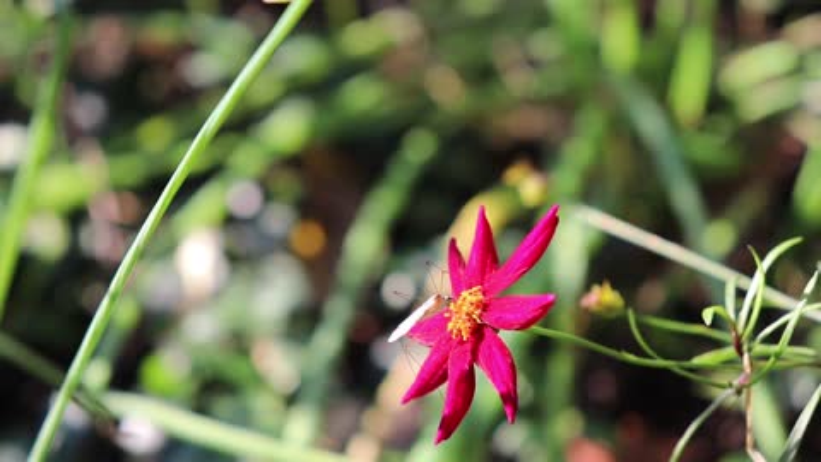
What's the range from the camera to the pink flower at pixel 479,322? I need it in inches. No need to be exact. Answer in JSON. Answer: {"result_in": 11}
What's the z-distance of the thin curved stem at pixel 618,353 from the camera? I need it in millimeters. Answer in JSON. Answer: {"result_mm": 288}
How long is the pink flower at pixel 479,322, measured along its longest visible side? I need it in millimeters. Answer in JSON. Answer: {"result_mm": 45}
